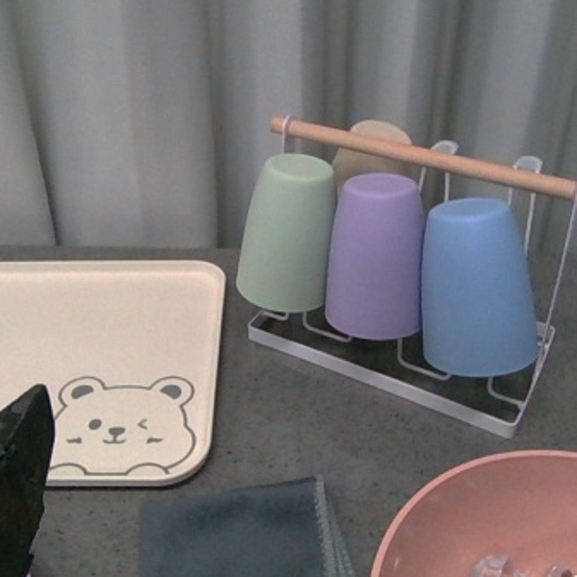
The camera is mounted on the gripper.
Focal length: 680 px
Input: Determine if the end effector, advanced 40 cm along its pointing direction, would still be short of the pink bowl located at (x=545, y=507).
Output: nope
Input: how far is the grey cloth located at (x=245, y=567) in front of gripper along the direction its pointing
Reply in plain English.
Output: Counting only the direction the gripper points, the grey cloth located at (x=245, y=567) is ahead of the jaw tips by 17.2 cm.
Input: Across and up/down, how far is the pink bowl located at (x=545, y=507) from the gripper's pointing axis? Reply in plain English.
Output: To center the pink bowl located at (x=545, y=507) on the tool axis, the gripper moves 14.0 cm to the right and 22.6 cm down.
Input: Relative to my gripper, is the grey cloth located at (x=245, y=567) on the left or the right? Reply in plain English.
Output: Relative to the gripper, the grey cloth located at (x=245, y=567) is on the left.
